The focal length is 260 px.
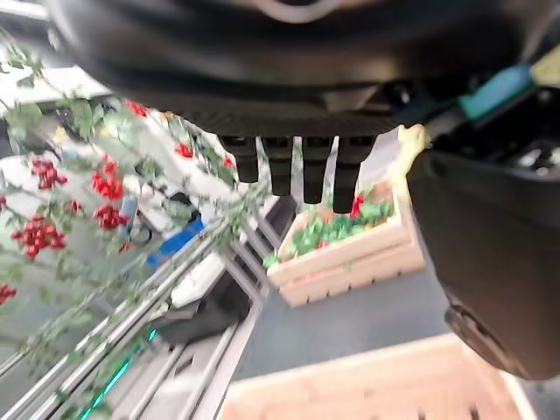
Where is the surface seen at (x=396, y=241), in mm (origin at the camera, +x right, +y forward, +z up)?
(237, 607, -54)

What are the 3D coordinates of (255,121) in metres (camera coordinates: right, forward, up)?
(-0.009, 0.066, 0.024)

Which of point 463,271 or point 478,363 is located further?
point 478,363

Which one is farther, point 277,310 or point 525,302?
point 277,310

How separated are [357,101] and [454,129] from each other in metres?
0.02

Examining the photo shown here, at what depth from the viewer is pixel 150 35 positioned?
4.4 cm

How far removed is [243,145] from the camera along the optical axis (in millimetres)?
133

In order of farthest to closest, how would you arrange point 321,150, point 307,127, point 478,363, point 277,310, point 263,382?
1. point 277,310
2. point 263,382
3. point 478,363
4. point 321,150
5. point 307,127

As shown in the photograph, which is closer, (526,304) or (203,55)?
(203,55)

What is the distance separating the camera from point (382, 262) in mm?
637

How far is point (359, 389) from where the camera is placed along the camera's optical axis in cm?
38.1

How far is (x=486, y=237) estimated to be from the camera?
63mm

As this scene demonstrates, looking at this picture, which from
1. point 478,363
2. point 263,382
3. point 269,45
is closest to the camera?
point 269,45

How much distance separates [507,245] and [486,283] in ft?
0.07

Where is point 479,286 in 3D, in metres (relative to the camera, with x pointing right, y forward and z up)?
(0.055, 0.079, -0.020)

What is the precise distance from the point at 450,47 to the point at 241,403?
0.53 m

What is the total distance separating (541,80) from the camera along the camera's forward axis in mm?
49

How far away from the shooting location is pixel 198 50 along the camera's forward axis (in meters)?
0.04

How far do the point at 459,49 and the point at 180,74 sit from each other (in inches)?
1.90

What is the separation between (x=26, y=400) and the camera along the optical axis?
1.935 ft

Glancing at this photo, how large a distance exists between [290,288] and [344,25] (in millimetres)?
748

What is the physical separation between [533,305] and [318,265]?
0.63 metres

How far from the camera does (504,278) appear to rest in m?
0.07
